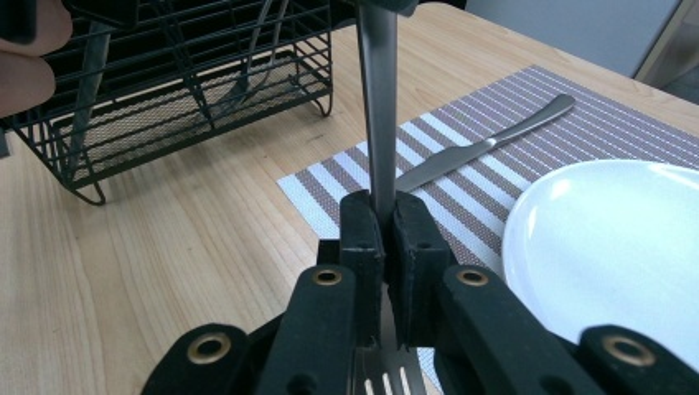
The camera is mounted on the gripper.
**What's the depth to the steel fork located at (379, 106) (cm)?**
8.0 centimeters

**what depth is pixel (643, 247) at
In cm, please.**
21.3 centimeters

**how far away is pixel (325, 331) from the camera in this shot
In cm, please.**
5.5 centimeters

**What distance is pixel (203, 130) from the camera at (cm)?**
27.2 centimeters

